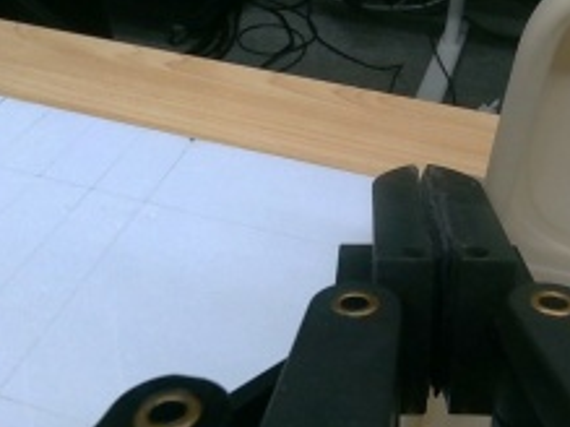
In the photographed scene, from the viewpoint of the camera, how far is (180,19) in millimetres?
1619

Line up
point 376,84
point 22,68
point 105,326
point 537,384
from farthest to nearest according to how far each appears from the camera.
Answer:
point 376,84, point 22,68, point 105,326, point 537,384

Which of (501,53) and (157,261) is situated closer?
(157,261)

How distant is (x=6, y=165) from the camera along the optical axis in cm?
31.5

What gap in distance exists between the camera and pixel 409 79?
1508 mm

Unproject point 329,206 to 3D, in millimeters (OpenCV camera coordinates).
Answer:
(23, -3, 280)

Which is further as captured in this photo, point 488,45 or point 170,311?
point 488,45

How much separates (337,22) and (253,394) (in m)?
1.785

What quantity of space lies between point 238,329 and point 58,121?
0.581 feet

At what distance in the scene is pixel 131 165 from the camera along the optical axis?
0.309m

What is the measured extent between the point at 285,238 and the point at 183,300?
53mm

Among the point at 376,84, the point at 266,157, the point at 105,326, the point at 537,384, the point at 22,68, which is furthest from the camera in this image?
the point at 376,84

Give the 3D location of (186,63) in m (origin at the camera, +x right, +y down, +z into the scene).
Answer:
(-0.067, -0.104, 0.406)

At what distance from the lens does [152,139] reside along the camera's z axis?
0.322 metres

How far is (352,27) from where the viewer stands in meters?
1.707

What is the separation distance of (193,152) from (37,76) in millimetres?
158

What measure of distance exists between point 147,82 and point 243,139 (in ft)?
0.304

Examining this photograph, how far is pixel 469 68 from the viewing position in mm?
1517

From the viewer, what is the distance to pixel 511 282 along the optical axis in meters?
0.073

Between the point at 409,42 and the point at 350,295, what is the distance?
5.501 feet

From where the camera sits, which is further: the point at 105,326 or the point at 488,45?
the point at 488,45

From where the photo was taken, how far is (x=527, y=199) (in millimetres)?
95

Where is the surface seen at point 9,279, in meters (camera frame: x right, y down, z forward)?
(-0.116, 0.028, 0.264)
